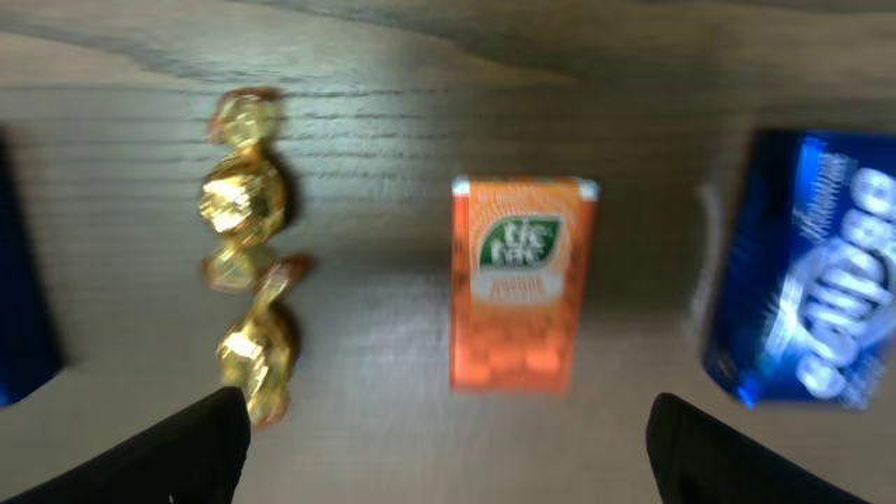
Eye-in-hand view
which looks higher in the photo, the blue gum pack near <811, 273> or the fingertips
The blue gum pack near <811, 273>
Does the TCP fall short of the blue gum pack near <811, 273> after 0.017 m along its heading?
Yes
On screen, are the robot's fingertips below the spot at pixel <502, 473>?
No
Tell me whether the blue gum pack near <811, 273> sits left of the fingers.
No
